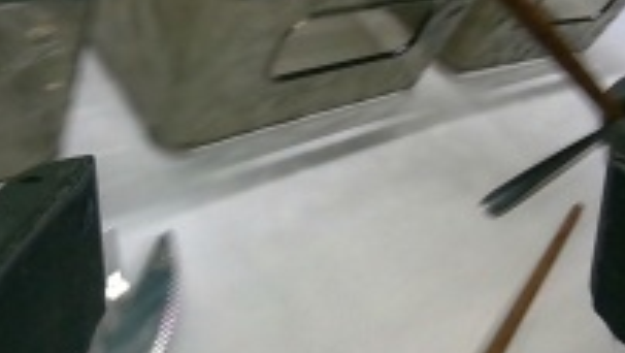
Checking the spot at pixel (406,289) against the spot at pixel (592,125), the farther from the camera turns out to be the spot at pixel (592,125).
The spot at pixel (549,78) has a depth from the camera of 401 mm.
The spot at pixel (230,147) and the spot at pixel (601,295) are 184 mm apart.
